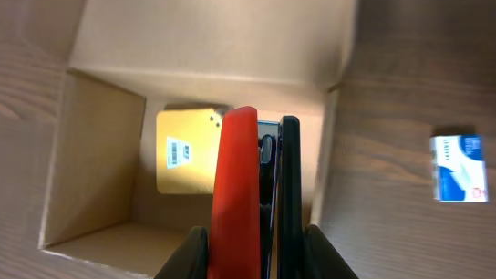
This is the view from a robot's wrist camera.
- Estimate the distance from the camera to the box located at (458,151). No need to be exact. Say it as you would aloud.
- twenty-three centimetres
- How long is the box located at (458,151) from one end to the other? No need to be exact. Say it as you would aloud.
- five centimetres
